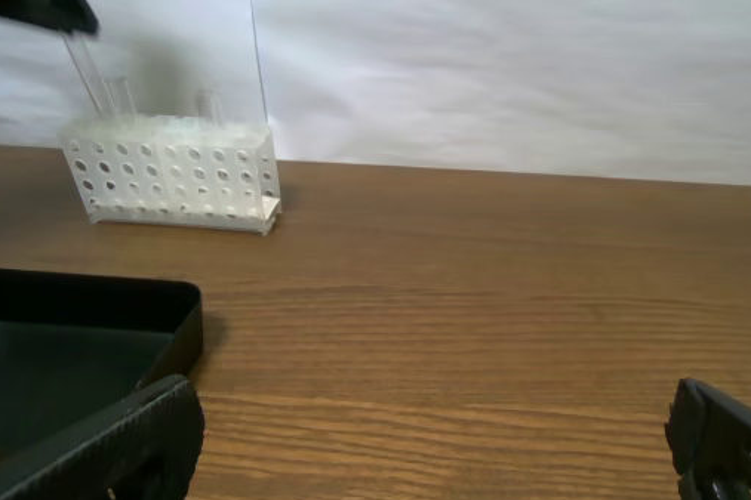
lateral gap to the black tray at (74,338): 10.2 in left
the black tray at (74,338) depth from viewpoint: 13.4 in
